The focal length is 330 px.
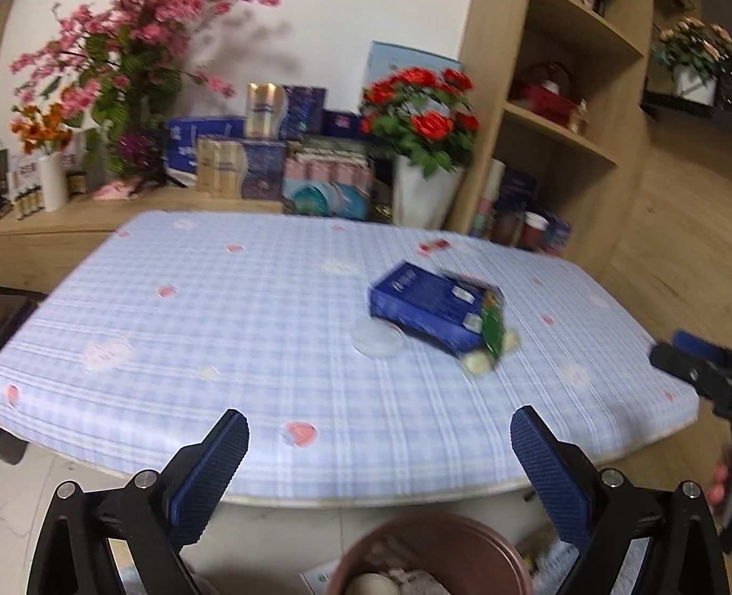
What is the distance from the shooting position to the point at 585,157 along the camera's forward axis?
802mm

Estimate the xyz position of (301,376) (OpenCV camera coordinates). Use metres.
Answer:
(-0.067, 0.081, 0.330)

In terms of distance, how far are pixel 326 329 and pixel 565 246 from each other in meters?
0.890

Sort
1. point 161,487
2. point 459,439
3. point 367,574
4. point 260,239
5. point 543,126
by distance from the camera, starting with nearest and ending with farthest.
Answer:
point 161,487
point 459,439
point 367,574
point 260,239
point 543,126

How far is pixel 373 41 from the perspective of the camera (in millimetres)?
741

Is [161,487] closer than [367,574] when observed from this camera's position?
Yes

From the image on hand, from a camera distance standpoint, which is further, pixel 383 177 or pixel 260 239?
pixel 383 177

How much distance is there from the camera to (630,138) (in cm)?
62.7

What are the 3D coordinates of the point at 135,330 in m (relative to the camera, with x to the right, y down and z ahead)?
(-0.285, 0.036, 0.333)

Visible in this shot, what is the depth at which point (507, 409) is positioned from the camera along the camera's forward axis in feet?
1.092

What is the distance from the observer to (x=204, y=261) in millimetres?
492

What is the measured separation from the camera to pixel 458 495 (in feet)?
0.860

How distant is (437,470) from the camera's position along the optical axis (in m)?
0.266

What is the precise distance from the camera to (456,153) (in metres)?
0.692

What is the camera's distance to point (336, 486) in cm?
24.7

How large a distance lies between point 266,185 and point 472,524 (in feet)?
2.915

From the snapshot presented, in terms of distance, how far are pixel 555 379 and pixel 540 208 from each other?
31.26 inches

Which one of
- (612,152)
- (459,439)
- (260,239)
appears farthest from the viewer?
(612,152)

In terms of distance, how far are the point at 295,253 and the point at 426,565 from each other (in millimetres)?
602

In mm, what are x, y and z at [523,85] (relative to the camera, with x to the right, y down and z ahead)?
(474, -663, 775)

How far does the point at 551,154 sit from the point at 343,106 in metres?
0.745

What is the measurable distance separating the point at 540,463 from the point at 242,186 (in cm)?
92.3

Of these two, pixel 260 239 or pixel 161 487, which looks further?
pixel 260 239
